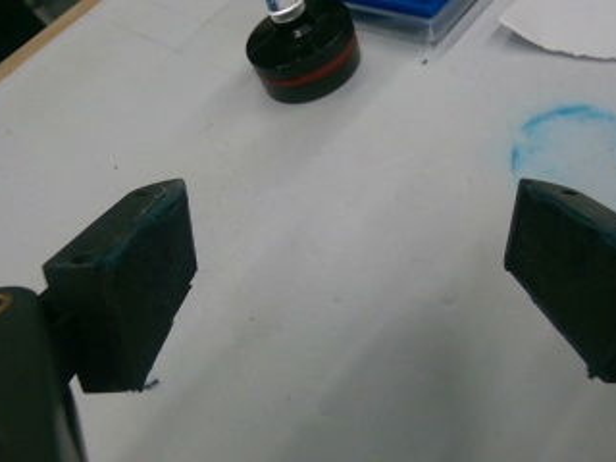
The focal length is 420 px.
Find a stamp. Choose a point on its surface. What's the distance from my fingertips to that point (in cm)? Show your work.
Where the fingertips would meet: pixel (348, 213), depth: about 10.8 cm
Stamp: pixel (303, 52), depth: about 18.4 cm
Ahead = object depth - fingertip depth = 18.4 - 10.8 = 7.6 cm
Right of the fingertips: about -1.6 cm
Down from the fingertips: about -7.4 cm
Total distance = sqrt(ahead^2 + right^2 + down^2) = sqrt(7.6^2 + (-1.6)^2 + (-7.4)^2) = 10.7 cm
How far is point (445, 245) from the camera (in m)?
0.14
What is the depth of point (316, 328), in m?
0.14
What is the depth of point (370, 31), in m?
0.21
